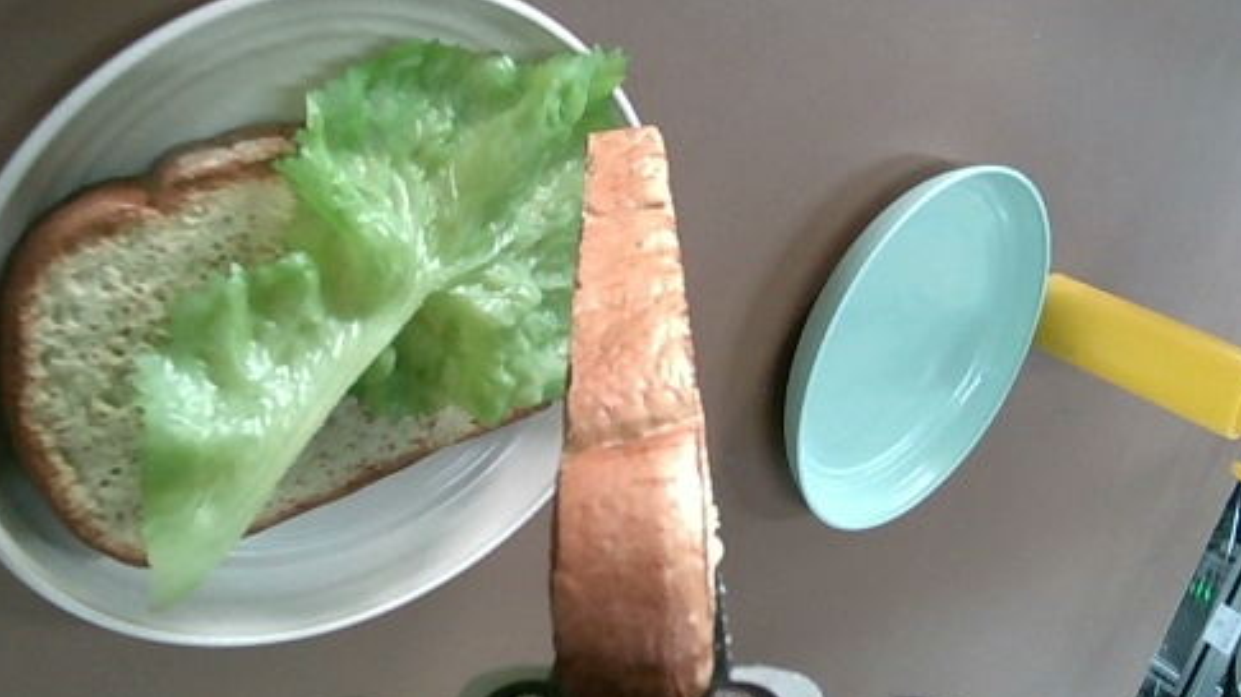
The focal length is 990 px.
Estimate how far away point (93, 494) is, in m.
0.235
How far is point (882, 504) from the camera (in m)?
0.521
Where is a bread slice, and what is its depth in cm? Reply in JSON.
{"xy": [80, 345], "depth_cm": 22.1}
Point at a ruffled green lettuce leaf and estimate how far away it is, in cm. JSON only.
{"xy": [399, 243], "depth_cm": 24.4}
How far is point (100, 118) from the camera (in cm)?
21.3
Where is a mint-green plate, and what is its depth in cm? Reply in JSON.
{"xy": [910, 345], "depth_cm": 52.0}
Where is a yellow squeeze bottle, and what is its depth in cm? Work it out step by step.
Location: (1150, 358)
Edge pixels: (1171, 411), (1207, 335)
Apparent size = sqrt((1207 - 1171)^2 + (411 - 335)^2) = 84 px
True size: about 4.7 cm
Depth = focal length * true size / apparent size = 990 * 4.7 / 84 = 55.4 cm
